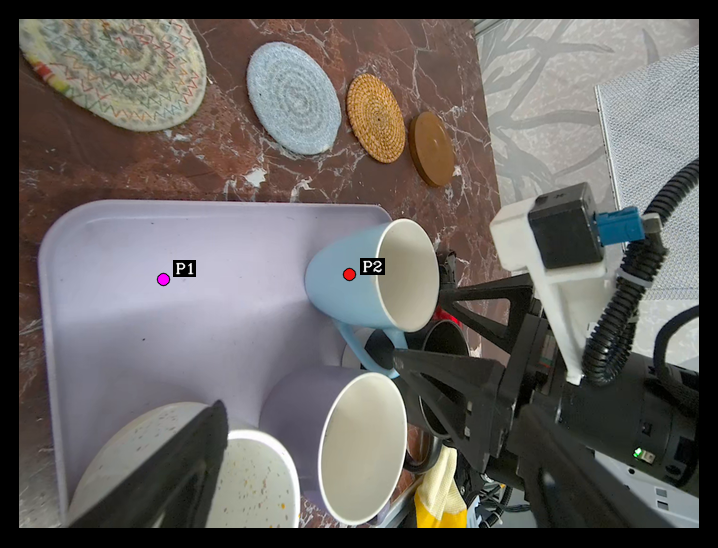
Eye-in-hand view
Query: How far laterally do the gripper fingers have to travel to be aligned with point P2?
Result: 1.3 centimetres to the left, more or less.
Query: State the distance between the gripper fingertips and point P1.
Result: 19.2 centimetres, roughly.
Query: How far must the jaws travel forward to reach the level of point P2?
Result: Point P2 is 14.9 centimetres ahead.
